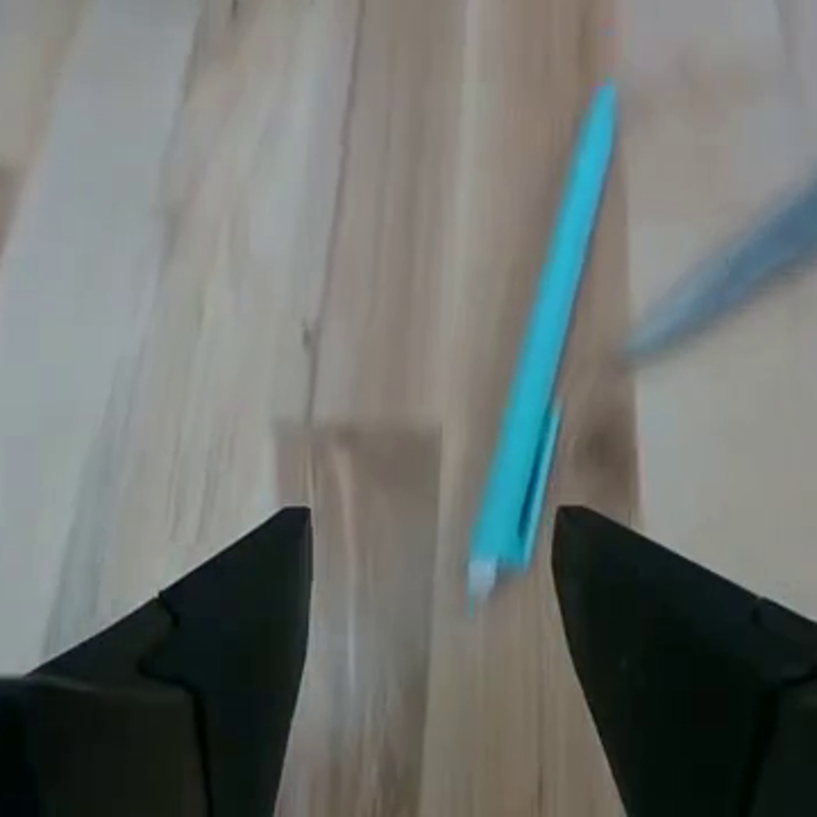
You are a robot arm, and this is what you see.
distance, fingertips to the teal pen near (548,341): 0.082 m
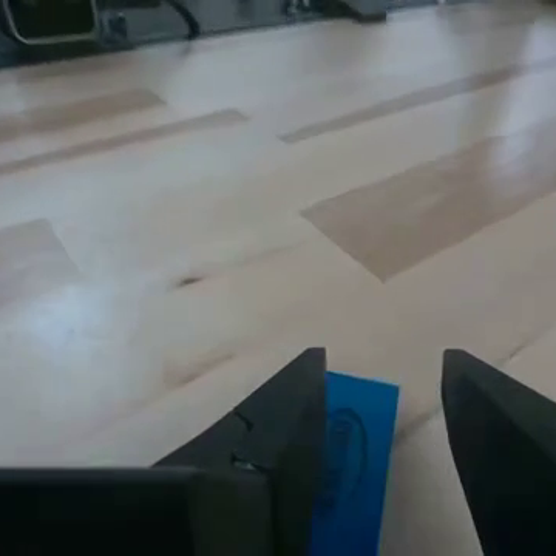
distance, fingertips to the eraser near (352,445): 0.018 m
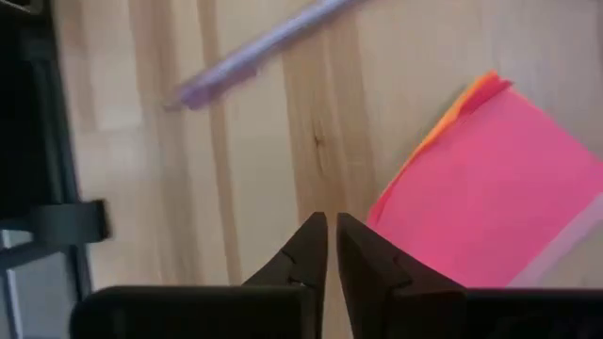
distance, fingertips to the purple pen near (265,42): 0.098 m
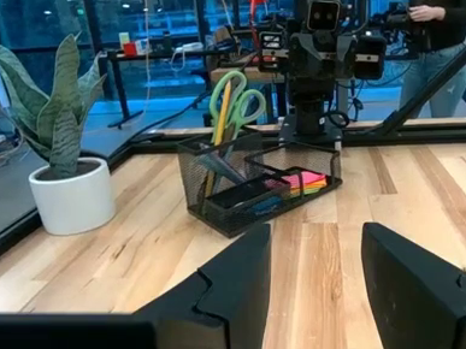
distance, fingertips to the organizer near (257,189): 0.414 m
